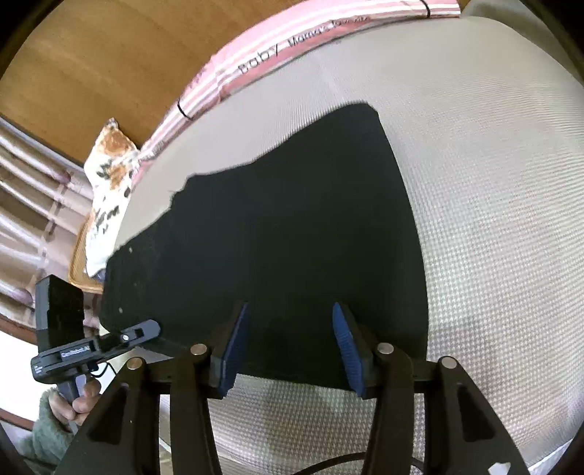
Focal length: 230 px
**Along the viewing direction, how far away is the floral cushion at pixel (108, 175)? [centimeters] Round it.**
71

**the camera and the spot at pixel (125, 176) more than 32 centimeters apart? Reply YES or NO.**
YES

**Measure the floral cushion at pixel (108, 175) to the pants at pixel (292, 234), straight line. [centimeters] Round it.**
102

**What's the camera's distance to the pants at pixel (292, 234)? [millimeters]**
148

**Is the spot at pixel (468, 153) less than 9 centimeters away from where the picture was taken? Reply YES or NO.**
NO

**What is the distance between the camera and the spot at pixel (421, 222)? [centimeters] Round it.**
13

